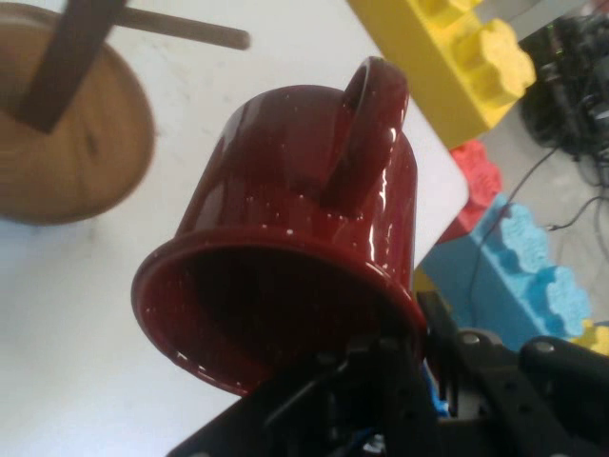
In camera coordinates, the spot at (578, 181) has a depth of 1934 mm.
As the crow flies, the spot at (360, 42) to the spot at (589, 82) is 1429 mm.
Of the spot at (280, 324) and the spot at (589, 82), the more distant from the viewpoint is the spot at (589, 82).
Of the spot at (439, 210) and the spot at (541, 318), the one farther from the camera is the spot at (541, 318).
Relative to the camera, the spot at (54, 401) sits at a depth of 338 mm.
